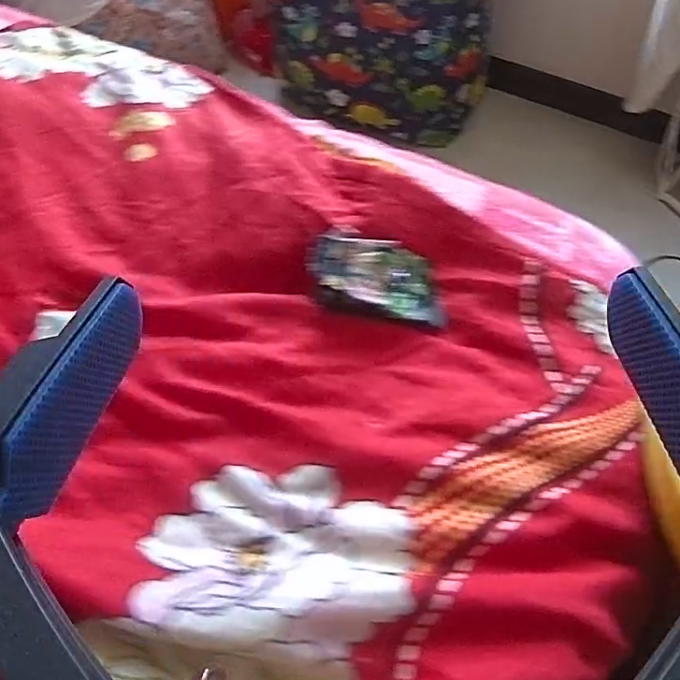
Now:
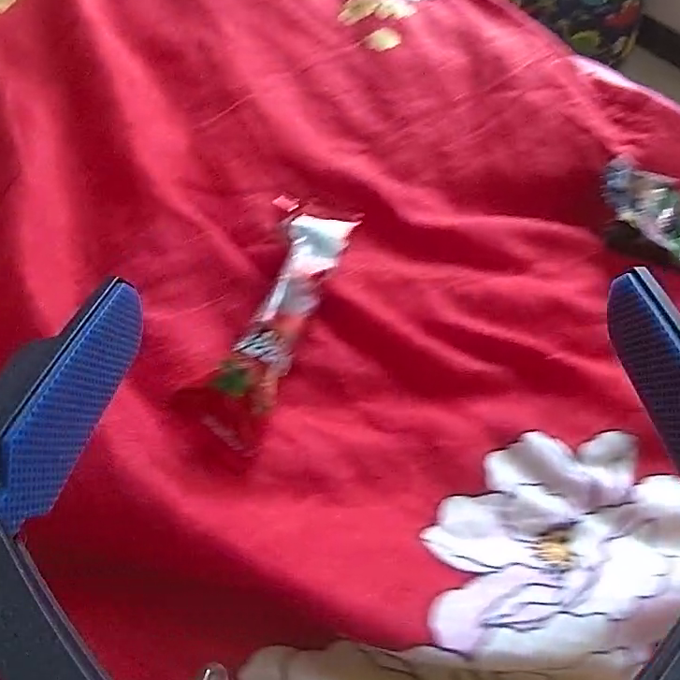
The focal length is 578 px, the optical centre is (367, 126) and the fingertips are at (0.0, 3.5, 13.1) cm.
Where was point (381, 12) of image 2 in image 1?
[142, 126]
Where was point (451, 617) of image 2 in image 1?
[147, 599]
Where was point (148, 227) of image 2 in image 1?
out of view
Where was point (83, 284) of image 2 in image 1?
out of view
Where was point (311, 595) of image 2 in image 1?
[53, 578]
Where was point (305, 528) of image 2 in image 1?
[51, 533]
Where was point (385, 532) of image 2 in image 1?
[109, 537]
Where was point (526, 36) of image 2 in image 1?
[270, 129]
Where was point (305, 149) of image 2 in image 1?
[67, 255]
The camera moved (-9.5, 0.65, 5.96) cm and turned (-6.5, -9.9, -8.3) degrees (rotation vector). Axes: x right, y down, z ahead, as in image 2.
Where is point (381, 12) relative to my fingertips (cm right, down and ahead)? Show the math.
In image 1: (142, 126)
Lens distortion: too large to triangulate
Depth ~ 35.1 cm
Right of the camera = (x - centre x) * depth / focal length = (381 - 367) * 35.1 / 578 = 0.9 cm
Down from the camera = (y - centre y) * depth / focal length = (12 - 126) * 35.1 / 578 = -6.9 cm
From the fingertips = (right, down, depth) - fingertips = (0.9, -6.9, 35.1) - (0.0, 3.5, 13.1) = (0.9, -10.4, 22.0) cm
Would the fingertips close on that exact spot? no
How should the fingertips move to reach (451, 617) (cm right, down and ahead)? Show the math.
In image 1: (147, 599)
Lens distortion: too large to triangulate
Depth ~ 11.2 cm
Right of the camera ~ 2.3 cm
Down from the camera ~ 13.3 cm
From the fingertips = (right, down, depth) - fingertips = (2.3, 13.3, 11.2) - (0.0, 3.5, 13.1) = (2.3, 9.8, -1.9) cm
Would the fingertips close on that exact spot? no
